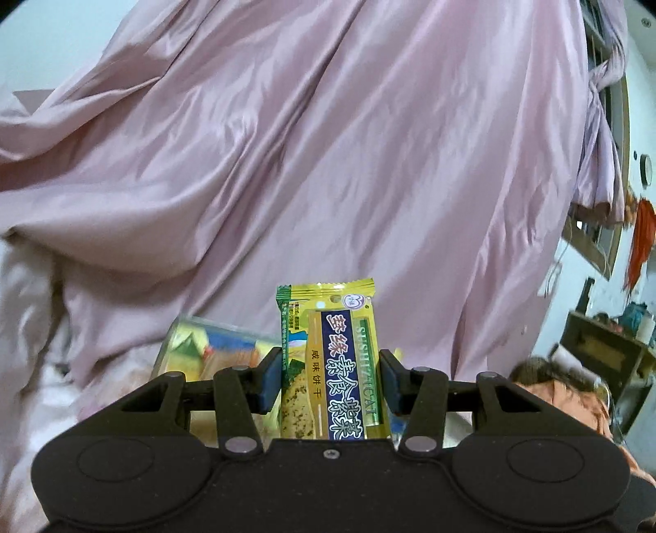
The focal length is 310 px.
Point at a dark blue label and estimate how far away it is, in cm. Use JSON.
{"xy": [342, 387], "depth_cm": 13.2}
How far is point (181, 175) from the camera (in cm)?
30.9
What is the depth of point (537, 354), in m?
0.937
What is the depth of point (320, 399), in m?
0.129
